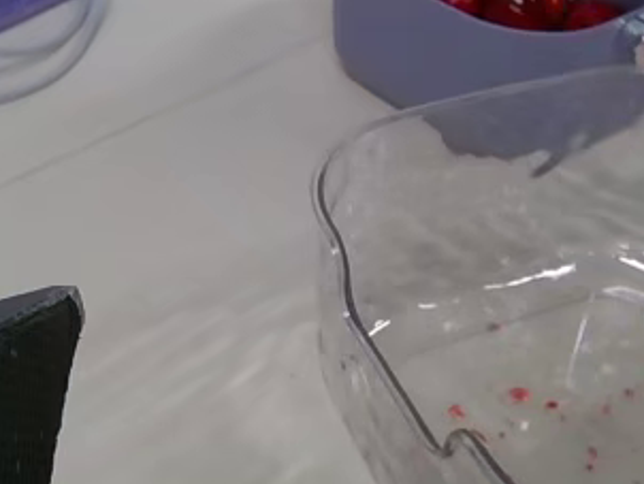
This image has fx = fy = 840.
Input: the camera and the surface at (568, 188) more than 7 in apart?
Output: Yes.
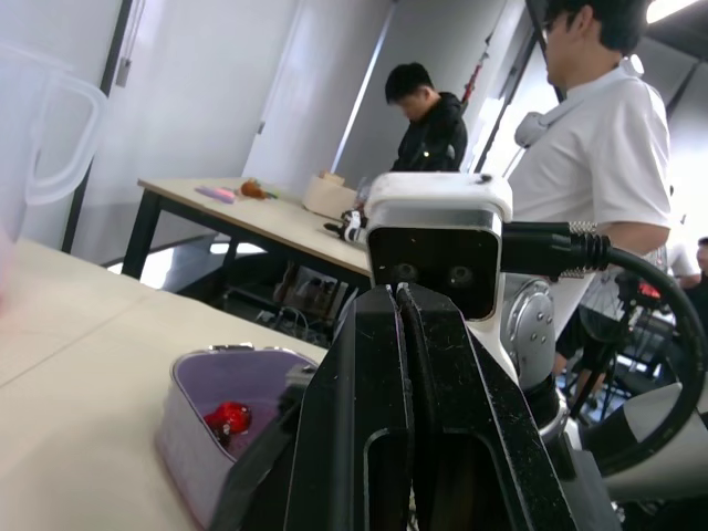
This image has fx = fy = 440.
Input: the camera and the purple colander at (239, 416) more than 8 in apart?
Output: Yes.
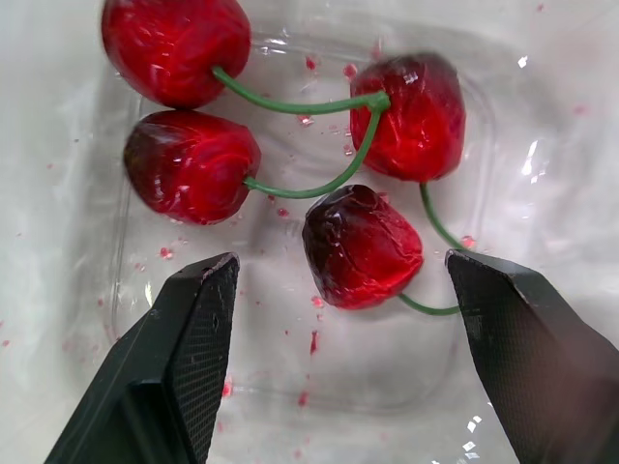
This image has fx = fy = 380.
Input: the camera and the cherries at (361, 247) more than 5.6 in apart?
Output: No.
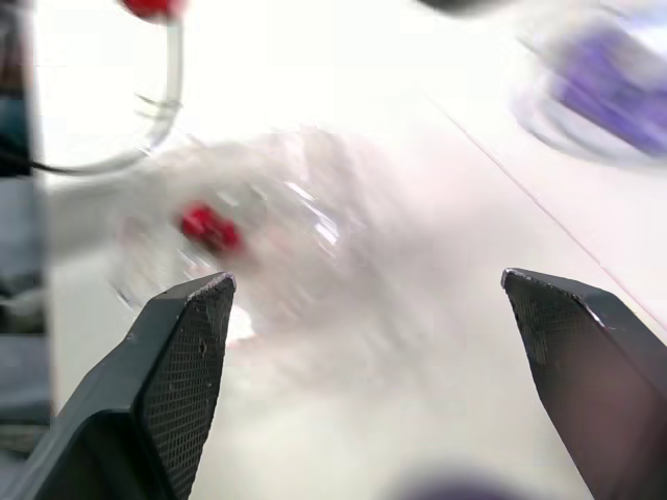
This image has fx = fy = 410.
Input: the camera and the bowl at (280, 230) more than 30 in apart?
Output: No.
